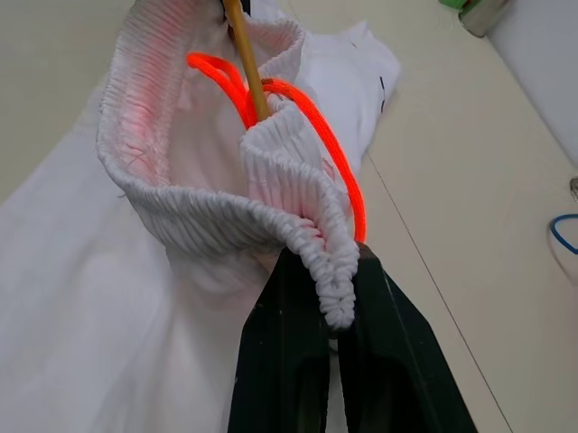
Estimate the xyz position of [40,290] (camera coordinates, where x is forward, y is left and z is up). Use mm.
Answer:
(163, 114, -35)

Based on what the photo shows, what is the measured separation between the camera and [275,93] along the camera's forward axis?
0.377ft

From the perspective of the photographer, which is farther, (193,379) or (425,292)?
(425,292)

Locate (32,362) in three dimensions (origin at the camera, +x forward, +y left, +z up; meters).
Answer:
(0.152, 0.110, -0.064)

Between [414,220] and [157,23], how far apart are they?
265 millimetres

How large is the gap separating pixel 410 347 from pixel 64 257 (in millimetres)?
172

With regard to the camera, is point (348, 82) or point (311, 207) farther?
point (348, 82)

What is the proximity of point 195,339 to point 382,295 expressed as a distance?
5.70 inches

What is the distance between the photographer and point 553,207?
45.1cm

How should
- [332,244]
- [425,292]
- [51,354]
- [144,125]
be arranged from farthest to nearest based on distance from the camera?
1. [425,292]
2. [51,354]
3. [144,125]
4. [332,244]

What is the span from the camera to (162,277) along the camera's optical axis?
0.611ft

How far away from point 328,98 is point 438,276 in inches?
7.18

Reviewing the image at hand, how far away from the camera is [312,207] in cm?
7.2

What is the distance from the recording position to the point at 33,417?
0.479 ft

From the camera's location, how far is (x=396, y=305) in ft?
0.209

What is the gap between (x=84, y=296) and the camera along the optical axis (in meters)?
0.170

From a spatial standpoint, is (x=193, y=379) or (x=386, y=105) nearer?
(x=193, y=379)

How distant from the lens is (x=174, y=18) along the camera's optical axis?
0.118 m

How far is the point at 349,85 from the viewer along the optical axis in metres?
0.342

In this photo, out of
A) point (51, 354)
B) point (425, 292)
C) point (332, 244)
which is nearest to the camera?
point (332, 244)

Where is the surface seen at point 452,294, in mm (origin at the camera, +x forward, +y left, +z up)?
(300, -141, -67)

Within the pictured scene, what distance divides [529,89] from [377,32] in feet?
1.021

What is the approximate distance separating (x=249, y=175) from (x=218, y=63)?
5.9cm
